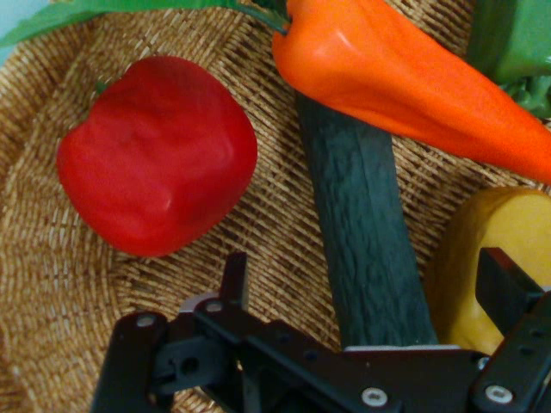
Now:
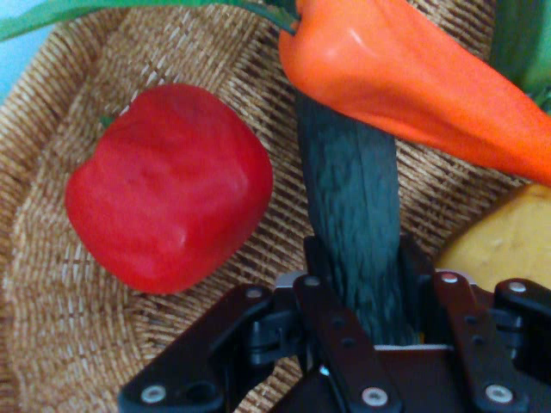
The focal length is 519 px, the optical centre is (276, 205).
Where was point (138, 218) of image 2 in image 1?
[127, 180]
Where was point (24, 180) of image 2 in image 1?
[18, 140]
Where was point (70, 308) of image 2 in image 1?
[55, 269]
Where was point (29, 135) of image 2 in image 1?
[26, 97]
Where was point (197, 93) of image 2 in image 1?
[189, 66]
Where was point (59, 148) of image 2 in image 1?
[53, 113]
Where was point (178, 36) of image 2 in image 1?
[172, 14]
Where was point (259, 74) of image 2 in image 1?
[248, 56]
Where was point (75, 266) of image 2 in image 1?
[62, 230]
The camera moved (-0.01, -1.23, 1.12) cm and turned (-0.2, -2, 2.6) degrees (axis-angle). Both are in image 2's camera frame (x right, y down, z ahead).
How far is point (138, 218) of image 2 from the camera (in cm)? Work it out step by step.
Same point in image 1: (127, 180)
Lens distortion: small
Corrected for the turn = (127, 180) rotated by (0.2, 2, -2.6) degrees = (145, 185)
Shift in y = 185 - 218 = -33 px
Pixels from centre = 185 - 205 = -20 px
Depth = (focal length · move down - pixels from centre · move ahead) / shift = (519 · (-1.23) - (-20) · 1.12) / (-33) = (-638.37 - (-22.4)) / (-33) = -615.97 / (-33) = 18.7 cm
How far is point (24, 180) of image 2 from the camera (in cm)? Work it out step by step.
Same point in image 1: (18, 140)
Lens distortion: small
Corrected for the turn = (18, 140) rotated by (0.2, 2, -2.6) degrees = (37, 150)
Shift in y = 150 - 180 = -30 px
Pixels from centre = 150 - 205 = -55 px
Depth = (focal length · move down - pixels from centre · move ahead) / shift = (519 · (-1.23) - (-55) · 1.12) / (-30) = (-638.37 - (-61.6)) / (-30) = -576.77 / (-30) = 19.2 cm
